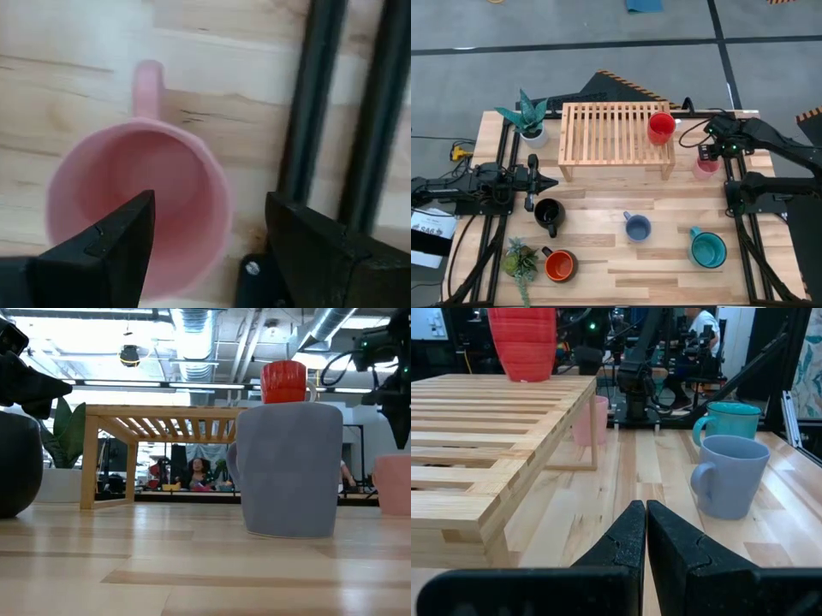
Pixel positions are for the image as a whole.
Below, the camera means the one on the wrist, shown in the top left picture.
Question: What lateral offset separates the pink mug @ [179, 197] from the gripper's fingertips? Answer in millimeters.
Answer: 15 mm left.

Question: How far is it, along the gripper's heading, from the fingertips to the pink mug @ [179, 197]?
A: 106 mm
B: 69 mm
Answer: A: 106 mm

